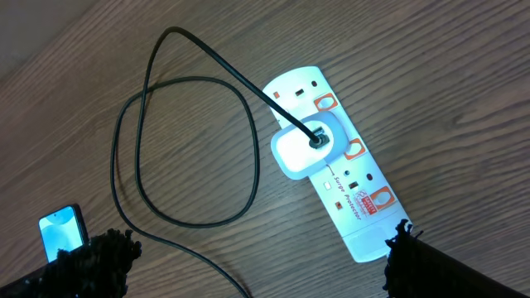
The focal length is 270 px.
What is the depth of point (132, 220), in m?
0.363
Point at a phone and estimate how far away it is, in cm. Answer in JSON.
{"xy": [61, 226], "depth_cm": 38.6}
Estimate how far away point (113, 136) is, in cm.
37.3
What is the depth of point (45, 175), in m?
0.410
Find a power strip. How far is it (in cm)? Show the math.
Position in the image: (365, 209)
Edges: (309, 178), (366, 146)
Span in the image = √((366 − 309)² + (178 − 146)²) = 65 px
Actual span ≈ 6.5 cm
Distance from the camera = focal length × actual span / span in the image = 270 × 6.5 / 65 = 27.0 cm
